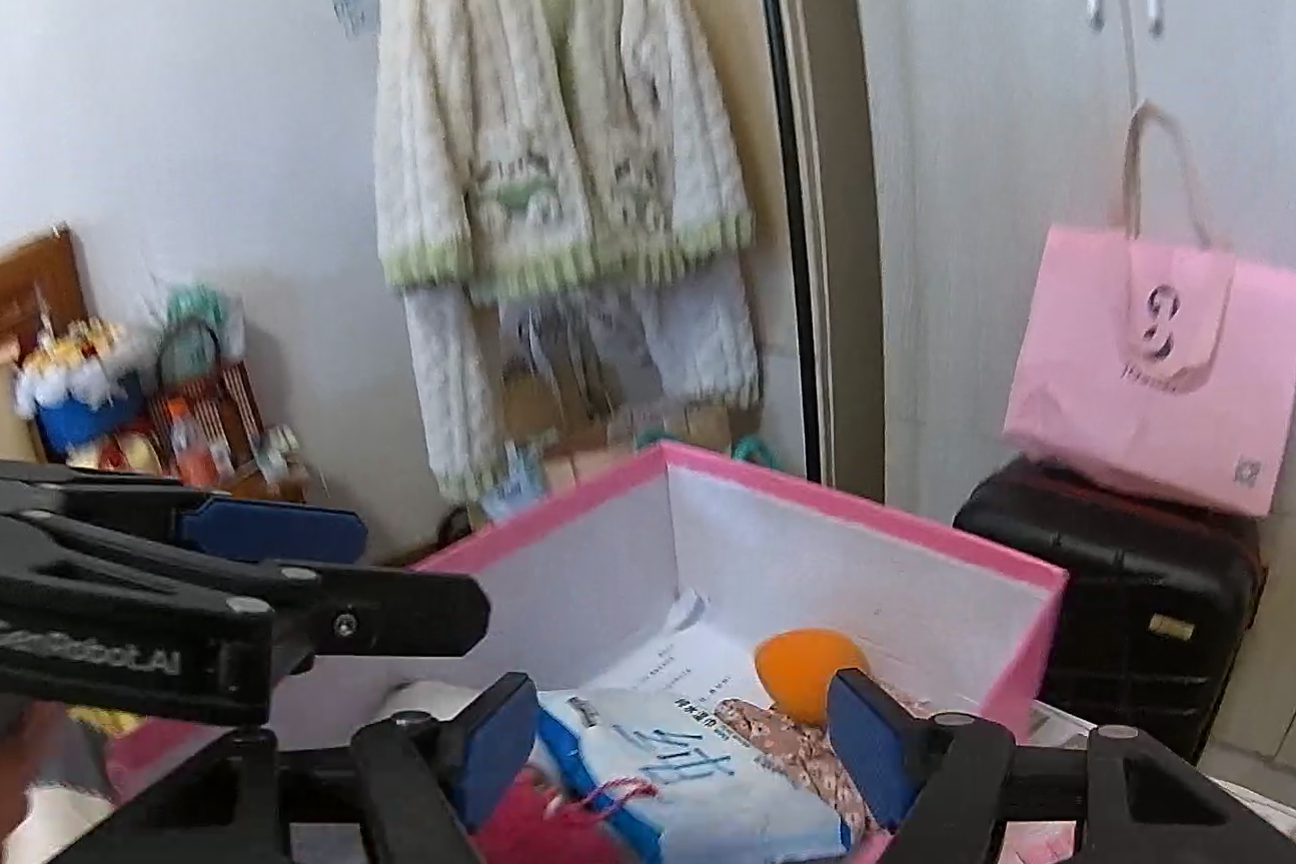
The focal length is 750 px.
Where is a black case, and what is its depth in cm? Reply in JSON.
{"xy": [1166, 584], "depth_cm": 62.3}
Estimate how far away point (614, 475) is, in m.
0.35
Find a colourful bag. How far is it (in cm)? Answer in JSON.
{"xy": [1160, 357], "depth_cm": 63.7}
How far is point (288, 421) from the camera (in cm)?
139.6
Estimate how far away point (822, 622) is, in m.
0.33
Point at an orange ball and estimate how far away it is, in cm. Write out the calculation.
Position in the image: (799, 665)
Endpoints: (774, 705), (834, 631)
Size in the image = √((834 - 774)² + (705 - 631)²) = 95 px
Actual size ≈ 4.1 cm
Depth = focal length × actual size / size in the image = 750 × 4.1 / 95 = 32.4 cm
